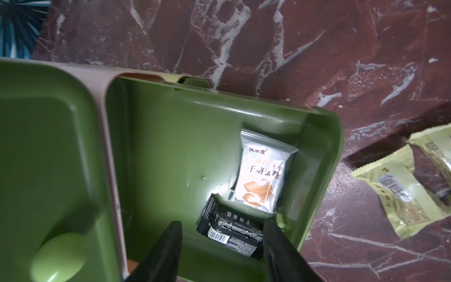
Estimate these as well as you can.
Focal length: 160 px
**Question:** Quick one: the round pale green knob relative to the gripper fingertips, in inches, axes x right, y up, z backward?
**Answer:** -3.5, -0.4, 0.4

